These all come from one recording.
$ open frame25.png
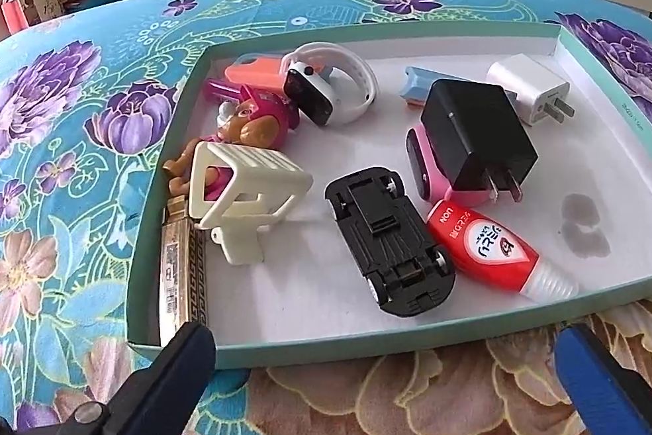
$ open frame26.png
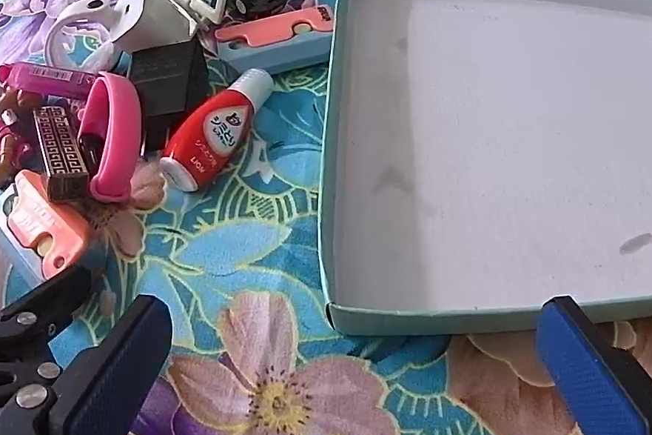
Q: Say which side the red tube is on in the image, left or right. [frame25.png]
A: right
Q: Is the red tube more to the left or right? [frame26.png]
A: left
